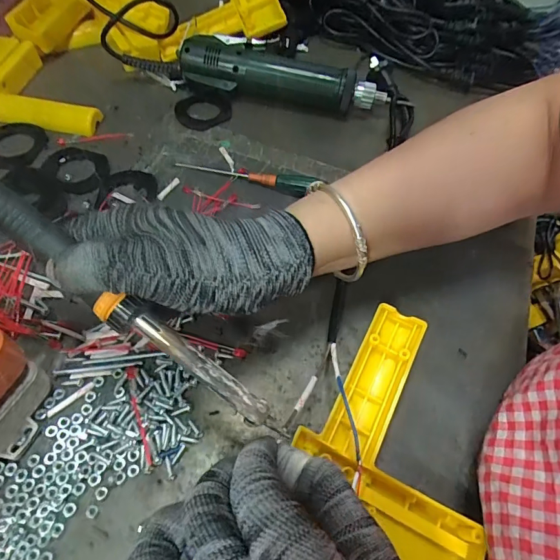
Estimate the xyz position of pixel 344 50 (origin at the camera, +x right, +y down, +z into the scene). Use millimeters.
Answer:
(82, -291, 517)

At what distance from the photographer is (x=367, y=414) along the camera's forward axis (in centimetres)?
25.5

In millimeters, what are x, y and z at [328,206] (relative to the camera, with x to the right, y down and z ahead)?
(28, -42, 236)

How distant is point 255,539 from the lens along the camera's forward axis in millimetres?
146

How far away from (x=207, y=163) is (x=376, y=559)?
33.3 cm

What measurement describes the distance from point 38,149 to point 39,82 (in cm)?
10.8

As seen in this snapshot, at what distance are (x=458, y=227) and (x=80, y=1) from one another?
48.9 cm

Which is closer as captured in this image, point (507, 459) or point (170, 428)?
point (507, 459)

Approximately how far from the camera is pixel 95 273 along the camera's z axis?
0.182m

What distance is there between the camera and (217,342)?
0.293 meters

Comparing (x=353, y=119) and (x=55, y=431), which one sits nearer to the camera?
(x=55, y=431)

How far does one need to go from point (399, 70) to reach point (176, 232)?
41.8cm

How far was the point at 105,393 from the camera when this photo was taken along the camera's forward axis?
10.65 inches

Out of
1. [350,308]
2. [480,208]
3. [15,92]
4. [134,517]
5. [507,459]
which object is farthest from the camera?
[15,92]

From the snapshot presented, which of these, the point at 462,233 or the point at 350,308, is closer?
the point at 462,233

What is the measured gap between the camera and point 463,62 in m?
0.486

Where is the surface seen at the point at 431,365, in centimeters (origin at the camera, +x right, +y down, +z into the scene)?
(11.4, 6.4, 30.6)

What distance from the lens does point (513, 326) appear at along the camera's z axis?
32.4cm

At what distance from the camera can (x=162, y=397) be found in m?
0.270

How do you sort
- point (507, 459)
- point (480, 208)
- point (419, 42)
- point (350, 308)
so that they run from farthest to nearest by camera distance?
point (419, 42), point (350, 308), point (480, 208), point (507, 459)

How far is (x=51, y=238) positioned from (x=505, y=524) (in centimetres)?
26.1

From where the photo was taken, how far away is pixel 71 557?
0.743 feet

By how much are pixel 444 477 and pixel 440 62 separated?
457mm
